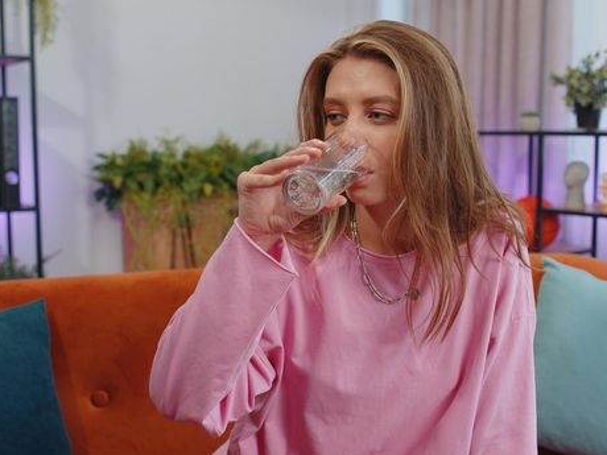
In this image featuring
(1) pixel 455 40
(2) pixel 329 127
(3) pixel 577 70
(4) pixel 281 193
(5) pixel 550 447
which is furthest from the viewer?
(1) pixel 455 40

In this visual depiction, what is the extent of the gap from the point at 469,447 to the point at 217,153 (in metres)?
3.04

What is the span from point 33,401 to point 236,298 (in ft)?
2.49

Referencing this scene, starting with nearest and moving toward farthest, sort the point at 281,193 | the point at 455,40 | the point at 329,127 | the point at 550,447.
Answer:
the point at 281,193
the point at 329,127
the point at 550,447
the point at 455,40

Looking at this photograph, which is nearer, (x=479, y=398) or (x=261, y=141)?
(x=479, y=398)

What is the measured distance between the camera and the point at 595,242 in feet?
13.2

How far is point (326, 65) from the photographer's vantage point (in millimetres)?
1334

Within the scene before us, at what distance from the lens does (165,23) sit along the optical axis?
440 centimetres

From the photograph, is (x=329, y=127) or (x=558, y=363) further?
(x=558, y=363)

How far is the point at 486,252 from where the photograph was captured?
1320 millimetres

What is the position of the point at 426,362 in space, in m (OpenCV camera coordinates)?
(0.17, 0.18, 1.28)

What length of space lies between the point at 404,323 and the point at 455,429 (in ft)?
0.52

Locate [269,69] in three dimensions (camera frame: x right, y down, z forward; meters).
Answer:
(-0.17, -0.80, 4.76)

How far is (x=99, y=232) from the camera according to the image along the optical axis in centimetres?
425

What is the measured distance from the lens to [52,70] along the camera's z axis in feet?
13.3

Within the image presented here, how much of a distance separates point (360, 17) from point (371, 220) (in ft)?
12.9

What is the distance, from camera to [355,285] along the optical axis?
132 cm

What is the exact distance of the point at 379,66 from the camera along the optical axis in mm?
1248

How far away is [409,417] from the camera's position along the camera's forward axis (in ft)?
4.18

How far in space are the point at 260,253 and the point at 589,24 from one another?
11.1 ft

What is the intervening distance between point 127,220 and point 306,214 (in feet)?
10.2

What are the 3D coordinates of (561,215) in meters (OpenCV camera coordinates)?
(1.16, -0.05, 4.19)

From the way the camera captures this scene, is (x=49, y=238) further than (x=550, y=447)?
Yes
